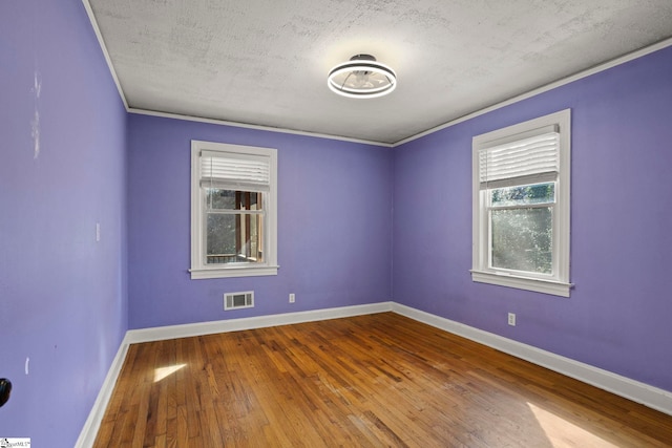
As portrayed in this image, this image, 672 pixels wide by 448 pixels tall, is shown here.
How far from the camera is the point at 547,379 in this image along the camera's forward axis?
3.03 metres

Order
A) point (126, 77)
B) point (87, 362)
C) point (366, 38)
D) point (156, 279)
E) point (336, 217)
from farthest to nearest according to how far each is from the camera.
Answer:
point (336, 217)
point (156, 279)
point (126, 77)
point (366, 38)
point (87, 362)

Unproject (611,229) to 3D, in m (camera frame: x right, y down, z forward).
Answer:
(2.24, 0.04, 2.83)

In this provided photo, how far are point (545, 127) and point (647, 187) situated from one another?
101 centimetres

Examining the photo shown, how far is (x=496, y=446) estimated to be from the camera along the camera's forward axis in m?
2.12

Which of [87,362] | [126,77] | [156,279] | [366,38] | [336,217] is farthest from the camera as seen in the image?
[336,217]

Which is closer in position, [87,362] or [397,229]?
[87,362]

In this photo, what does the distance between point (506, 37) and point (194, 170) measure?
353cm

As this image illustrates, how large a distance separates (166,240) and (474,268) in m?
3.67

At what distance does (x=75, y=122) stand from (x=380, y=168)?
427 centimetres

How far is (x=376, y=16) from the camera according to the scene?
2.26 metres

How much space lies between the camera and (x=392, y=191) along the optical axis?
18.4 ft

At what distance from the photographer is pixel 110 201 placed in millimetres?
2930

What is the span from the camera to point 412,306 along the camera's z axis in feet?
16.8

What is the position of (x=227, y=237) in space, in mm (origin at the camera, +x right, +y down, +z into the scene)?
(-1428, 179, 4570)

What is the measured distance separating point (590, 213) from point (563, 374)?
4.75ft

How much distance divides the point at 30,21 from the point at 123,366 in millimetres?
3034

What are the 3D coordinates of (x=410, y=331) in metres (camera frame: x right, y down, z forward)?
(0.95, 1.37, 4.46)

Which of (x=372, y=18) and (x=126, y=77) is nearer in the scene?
(x=372, y=18)

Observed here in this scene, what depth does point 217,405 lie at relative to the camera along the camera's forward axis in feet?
8.50

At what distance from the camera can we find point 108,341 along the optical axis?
9.25ft

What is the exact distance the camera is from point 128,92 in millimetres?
3537
